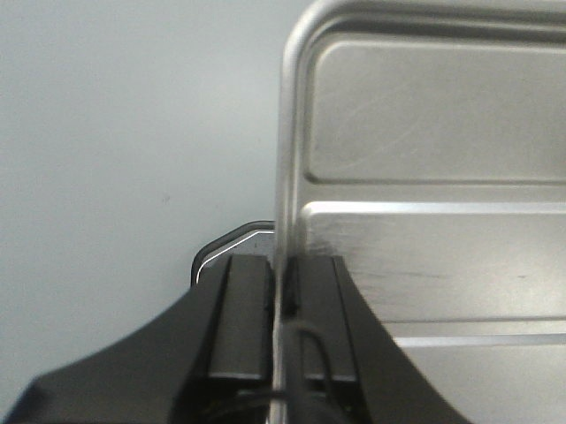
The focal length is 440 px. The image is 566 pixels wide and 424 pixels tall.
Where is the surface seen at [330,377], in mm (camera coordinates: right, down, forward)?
(9, 31, 73)

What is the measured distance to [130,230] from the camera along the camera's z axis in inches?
37.21

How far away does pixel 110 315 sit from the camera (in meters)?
0.94

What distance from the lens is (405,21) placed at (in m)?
0.11

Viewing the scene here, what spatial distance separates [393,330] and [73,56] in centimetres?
95.2

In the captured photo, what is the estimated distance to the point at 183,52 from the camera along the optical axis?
36.35 inches

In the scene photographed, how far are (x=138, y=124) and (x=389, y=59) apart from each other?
886mm

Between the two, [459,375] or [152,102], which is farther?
[152,102]

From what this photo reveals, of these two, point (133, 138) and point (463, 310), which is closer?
point (463, 310)

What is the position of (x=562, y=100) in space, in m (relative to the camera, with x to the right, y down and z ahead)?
(0.080, -0.025, 0.121)

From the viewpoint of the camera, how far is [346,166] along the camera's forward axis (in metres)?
0.12

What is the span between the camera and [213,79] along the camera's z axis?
0.93m

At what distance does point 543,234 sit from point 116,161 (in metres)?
0.91

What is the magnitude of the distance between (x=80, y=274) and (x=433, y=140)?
952 mm

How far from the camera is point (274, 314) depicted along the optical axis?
0.346ft

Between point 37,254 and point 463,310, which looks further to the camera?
point 37,254

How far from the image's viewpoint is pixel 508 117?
11.9 centimetres

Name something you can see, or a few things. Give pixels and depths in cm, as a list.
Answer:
- grey floor (107, 132): 93.5 cm
